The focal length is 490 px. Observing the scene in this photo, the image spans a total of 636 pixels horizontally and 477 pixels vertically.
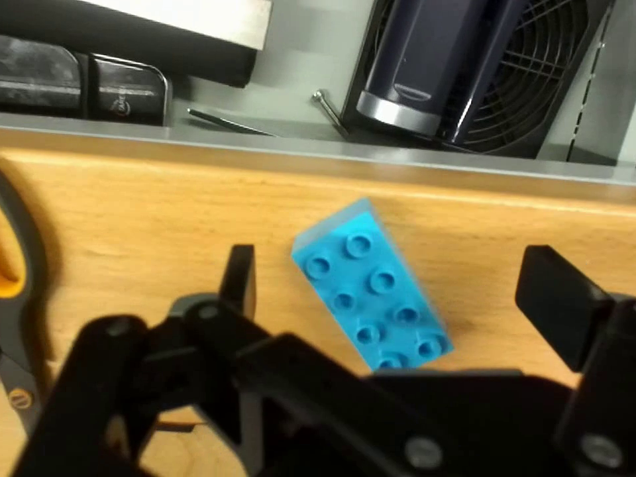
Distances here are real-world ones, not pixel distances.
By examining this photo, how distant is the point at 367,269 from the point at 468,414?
94 mm

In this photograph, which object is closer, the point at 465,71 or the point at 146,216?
the point at 146,216

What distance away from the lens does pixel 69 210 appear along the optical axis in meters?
0.187

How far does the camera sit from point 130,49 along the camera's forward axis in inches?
11.46

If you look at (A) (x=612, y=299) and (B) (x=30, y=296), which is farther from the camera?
(B) (x=30, y=296)

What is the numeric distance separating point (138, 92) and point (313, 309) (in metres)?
0.195

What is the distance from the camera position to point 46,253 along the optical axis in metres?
0.195

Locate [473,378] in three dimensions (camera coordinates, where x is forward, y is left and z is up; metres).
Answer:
(0.095, -0.030, -0.027)

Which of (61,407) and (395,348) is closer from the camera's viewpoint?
(61,407)

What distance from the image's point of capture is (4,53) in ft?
0.968

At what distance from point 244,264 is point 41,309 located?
12.1cm

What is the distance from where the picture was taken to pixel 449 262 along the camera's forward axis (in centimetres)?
19.1

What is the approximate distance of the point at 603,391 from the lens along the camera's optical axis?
82 mm

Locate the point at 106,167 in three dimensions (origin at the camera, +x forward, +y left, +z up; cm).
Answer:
(17.9, 7.9, 2.7)

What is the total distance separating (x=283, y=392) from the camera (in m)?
0.084

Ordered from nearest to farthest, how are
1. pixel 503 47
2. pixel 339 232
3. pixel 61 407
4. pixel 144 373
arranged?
pixel 61 407 → pixel 144 373 → pixel 339 232 → pixel 503 47

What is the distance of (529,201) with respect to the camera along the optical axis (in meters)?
0.182

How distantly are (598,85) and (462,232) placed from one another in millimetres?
210

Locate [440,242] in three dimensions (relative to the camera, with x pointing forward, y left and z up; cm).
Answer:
(18.8, -4.7, -0.1)

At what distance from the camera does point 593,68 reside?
1.061 feet

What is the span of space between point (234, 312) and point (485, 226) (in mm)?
111

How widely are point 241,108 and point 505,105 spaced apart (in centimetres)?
17.3

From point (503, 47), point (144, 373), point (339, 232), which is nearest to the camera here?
point (144, 373)
